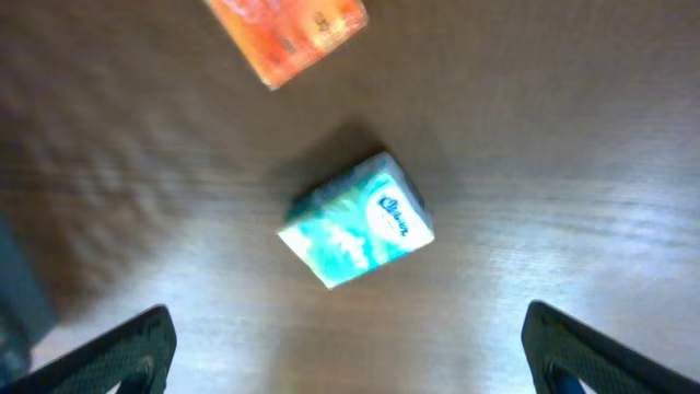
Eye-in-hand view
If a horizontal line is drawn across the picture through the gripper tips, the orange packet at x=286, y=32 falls above it.
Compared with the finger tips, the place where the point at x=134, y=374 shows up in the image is lower.
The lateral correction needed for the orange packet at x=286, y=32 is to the left.
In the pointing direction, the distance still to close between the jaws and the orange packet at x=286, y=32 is 93 millimeters.
